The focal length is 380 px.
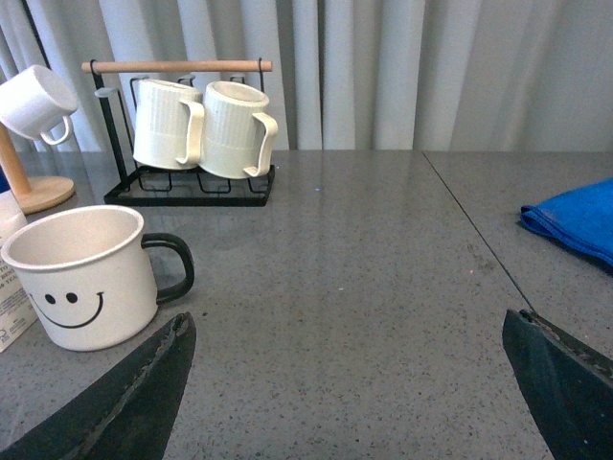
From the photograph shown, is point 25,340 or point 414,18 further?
point 414,18

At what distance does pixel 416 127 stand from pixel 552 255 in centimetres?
39.4

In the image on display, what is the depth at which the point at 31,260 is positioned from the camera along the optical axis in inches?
11.02

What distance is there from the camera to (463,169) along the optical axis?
0.636m

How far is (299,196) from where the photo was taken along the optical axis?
1.783 ft

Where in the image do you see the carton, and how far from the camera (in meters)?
[11,288], 0.295 meters

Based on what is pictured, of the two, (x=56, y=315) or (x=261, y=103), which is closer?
(x=56, y=315)

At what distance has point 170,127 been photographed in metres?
0.450

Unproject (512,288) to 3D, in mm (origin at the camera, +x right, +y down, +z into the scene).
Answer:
(196, 52, 360)

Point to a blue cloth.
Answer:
(574, 220)

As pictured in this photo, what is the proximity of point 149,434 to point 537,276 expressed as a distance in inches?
15.68

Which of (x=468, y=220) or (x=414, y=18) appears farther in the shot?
(x=414, y=18)

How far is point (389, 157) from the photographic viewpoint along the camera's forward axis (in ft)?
2.261

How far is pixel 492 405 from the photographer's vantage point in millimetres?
253

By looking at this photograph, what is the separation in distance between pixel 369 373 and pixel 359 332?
4.1 centimetres

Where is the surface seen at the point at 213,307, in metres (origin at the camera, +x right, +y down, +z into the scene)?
(-0.083, 0.064, 0.336)

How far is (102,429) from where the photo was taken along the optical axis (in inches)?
2.49

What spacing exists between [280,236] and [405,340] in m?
0.198

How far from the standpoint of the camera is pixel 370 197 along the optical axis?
542 millimetres
